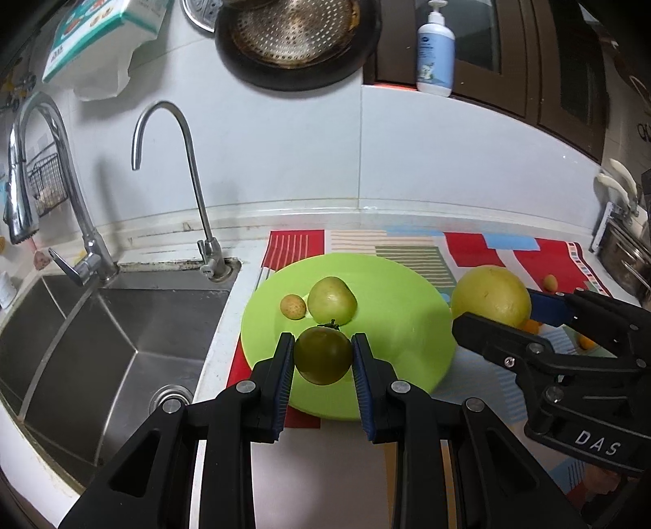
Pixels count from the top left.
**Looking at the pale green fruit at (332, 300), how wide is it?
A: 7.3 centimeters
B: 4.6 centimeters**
B: 4.6 centimeters

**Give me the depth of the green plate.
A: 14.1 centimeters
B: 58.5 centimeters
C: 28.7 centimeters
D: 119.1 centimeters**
C: 28.7 centimeters

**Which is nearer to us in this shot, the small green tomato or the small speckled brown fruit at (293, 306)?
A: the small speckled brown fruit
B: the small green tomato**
B: the small green tomato

